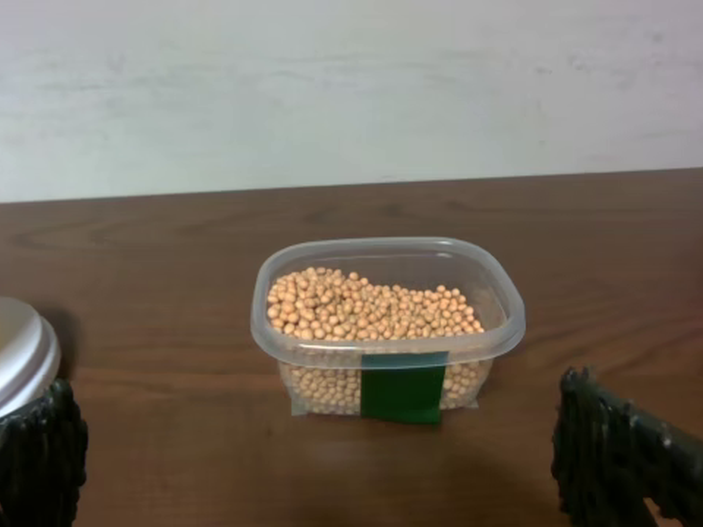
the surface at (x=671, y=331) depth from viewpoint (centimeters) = 36
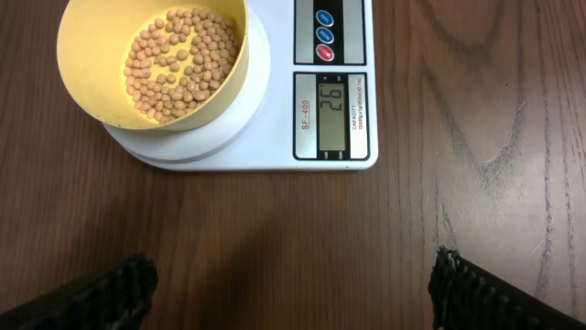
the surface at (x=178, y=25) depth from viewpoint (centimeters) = 22
